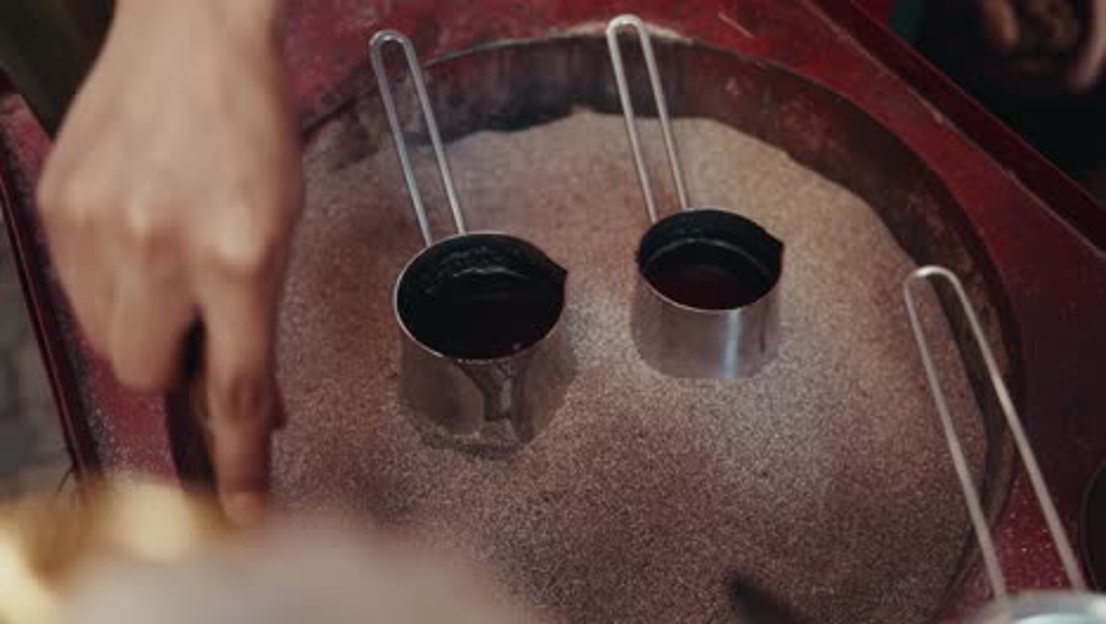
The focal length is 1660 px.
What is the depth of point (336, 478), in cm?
69.0
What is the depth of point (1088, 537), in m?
0.625
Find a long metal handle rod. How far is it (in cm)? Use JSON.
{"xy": [1012, 429], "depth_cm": 63.4}
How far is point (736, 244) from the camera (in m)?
0.730
